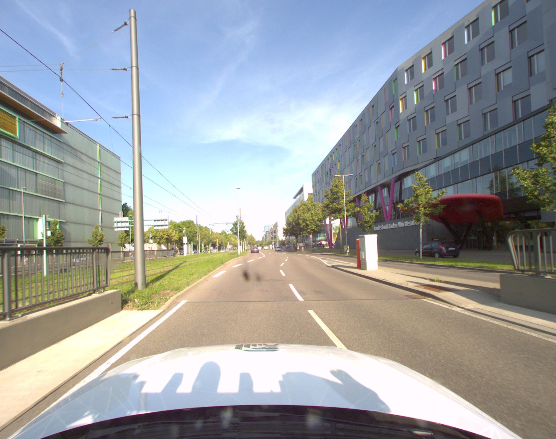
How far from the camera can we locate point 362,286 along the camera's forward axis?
9.58 metres

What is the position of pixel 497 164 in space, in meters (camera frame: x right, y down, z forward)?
(21.21, -5.13, 28.83)

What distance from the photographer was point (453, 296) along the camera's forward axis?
7.24 metres

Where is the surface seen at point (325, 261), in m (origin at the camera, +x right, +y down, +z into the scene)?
(3.95, 3.57, 23.03)

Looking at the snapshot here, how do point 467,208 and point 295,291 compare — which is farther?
point 467,208

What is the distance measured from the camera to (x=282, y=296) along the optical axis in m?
7.66

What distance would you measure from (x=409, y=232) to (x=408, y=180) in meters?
8.15

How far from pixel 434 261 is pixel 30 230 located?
52264 mm

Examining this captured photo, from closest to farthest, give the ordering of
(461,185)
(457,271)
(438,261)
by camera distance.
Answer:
(457,271)
(438,261)
(461,185)

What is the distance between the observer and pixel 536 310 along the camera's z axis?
5890 mm

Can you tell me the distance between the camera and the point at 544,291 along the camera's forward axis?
5.81 meters

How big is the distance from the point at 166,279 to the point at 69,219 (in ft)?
163

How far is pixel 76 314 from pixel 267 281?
735 cm

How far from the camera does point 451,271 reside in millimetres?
13492

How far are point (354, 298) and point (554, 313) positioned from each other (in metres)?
3.79

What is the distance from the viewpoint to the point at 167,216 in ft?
151

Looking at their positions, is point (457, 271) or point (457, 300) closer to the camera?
point (457, 300)

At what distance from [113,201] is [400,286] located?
70698 mm

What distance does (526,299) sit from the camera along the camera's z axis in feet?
20.2

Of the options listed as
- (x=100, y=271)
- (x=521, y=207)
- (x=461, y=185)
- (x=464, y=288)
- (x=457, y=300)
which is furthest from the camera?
(x=461, y=185)

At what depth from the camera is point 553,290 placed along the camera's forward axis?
224 inches

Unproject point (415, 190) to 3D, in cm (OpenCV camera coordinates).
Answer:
(1058, -215, 2222)

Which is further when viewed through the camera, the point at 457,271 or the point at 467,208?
the point at 467,208
